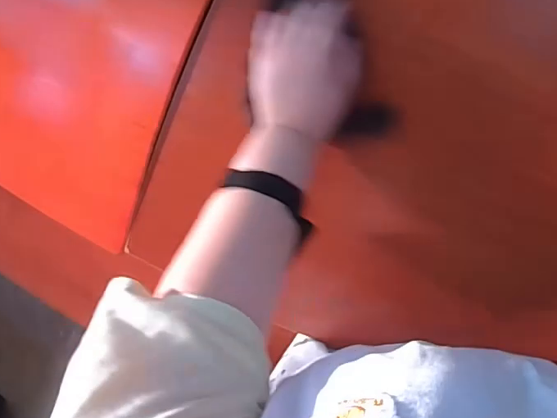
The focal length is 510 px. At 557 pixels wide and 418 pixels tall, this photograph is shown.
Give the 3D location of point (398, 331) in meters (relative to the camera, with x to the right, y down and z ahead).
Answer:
(0.133, 0.143, 0.562)

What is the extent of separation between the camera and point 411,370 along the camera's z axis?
26.8cm

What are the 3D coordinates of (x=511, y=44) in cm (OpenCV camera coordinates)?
(23.7, -17.1, 46.3)

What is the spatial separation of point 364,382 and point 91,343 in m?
0.162

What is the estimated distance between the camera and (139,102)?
0.742 metres

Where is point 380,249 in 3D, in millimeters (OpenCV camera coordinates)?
(111, 45, 546)

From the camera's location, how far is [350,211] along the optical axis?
1.798 feet

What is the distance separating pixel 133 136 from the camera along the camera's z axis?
2.281 ft

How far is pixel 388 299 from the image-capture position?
21.91 inches

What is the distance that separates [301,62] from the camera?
1.508 feet

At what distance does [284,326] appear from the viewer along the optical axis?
607 millimetres

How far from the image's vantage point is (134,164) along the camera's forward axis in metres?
0.662

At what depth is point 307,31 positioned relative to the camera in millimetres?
460
